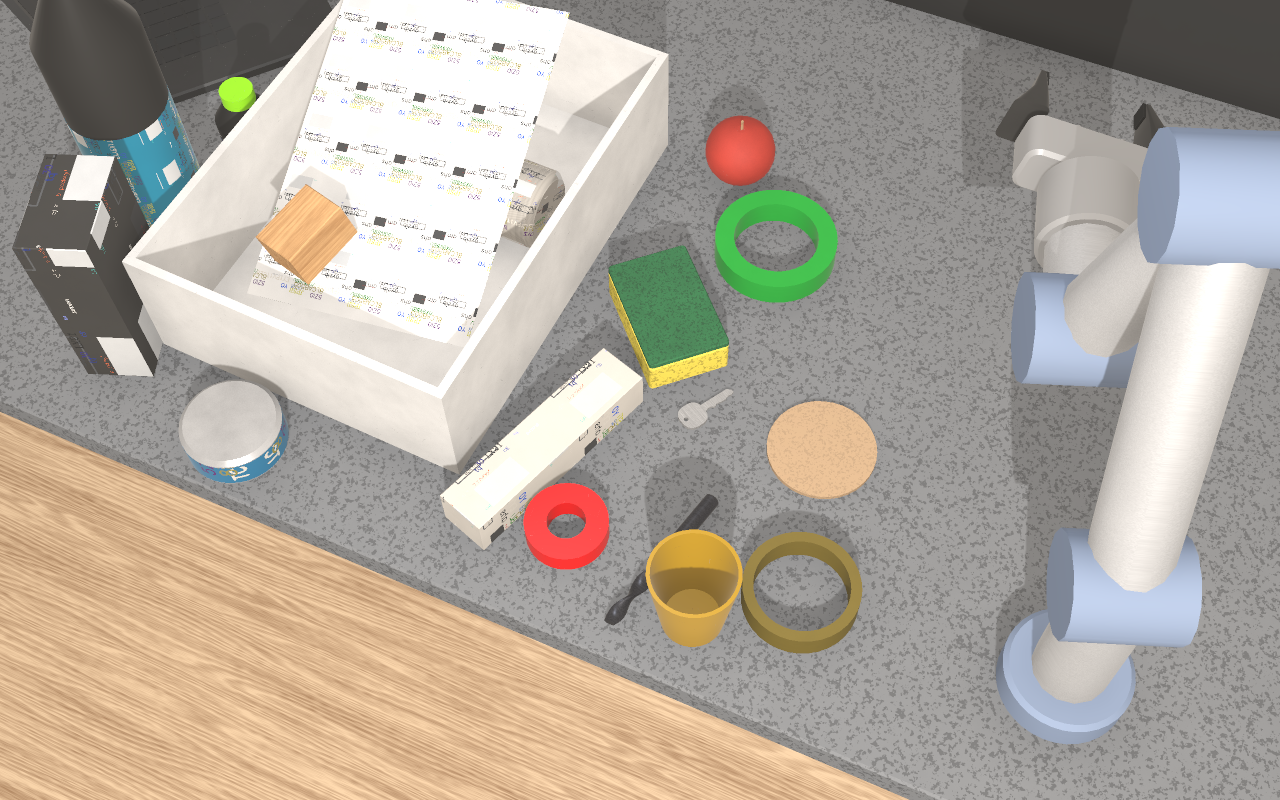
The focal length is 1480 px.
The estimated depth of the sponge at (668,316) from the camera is 1.3 m.
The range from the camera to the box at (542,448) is 1.2 m.
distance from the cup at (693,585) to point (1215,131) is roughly 0.5 m
